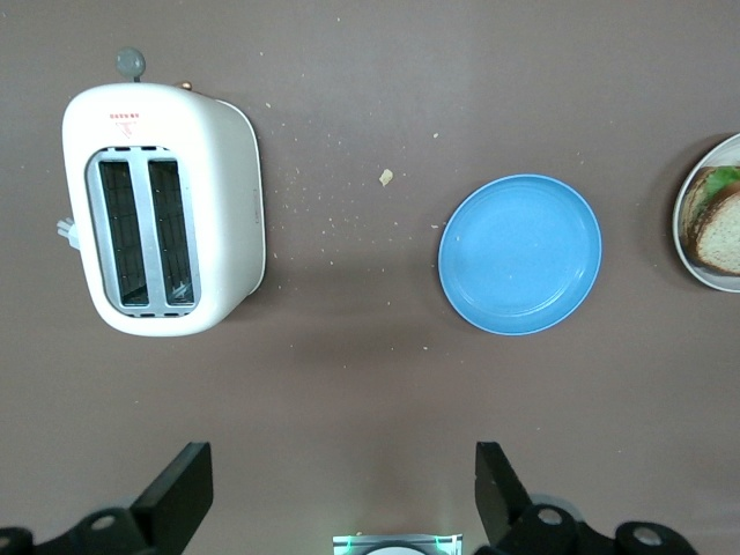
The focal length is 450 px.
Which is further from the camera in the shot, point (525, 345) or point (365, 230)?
point (525, 345)

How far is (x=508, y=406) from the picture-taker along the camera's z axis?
619 millimetres

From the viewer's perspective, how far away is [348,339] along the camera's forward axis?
0.590 metres

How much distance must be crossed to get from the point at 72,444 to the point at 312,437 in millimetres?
339

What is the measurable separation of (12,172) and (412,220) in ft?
1.574

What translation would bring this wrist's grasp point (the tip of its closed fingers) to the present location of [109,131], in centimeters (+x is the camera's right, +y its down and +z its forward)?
(-20.7, -18.6, 20.0)

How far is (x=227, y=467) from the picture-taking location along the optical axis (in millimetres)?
639

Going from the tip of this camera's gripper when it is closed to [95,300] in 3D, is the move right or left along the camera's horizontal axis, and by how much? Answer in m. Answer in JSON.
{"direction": "left", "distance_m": 0.241}

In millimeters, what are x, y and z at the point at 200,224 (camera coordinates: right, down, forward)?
(-149, -50, 386)

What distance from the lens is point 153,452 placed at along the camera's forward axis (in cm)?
63.0

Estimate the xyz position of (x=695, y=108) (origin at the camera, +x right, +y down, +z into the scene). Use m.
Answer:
(0.377, -0.204, 0.521)

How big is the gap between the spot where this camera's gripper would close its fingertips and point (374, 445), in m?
0.498

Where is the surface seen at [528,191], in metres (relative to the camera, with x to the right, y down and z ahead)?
(0.185, -0.109, 0.535)

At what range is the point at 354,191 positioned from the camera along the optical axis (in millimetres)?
541

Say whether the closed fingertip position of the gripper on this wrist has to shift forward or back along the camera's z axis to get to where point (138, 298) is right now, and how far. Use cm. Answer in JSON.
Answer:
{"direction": "forward", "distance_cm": 26.1}

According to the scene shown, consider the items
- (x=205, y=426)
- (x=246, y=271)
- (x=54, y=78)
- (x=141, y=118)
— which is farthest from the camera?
(x=205, y=426)

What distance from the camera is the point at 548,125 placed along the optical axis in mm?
524

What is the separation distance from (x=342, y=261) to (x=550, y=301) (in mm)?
271

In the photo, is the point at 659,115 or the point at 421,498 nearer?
the point at 659,115

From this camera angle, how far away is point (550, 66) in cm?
50.7

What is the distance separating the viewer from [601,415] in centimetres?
62.4

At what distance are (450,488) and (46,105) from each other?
0.716 m

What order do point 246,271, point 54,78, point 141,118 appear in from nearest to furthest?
1. point 141,118
2. point 246,271
3. point 54,78

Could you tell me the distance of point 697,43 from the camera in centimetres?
50.3

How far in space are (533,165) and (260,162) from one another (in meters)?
0.325

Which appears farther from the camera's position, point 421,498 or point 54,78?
point 421,498

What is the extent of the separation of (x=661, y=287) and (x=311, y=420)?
1.634ft
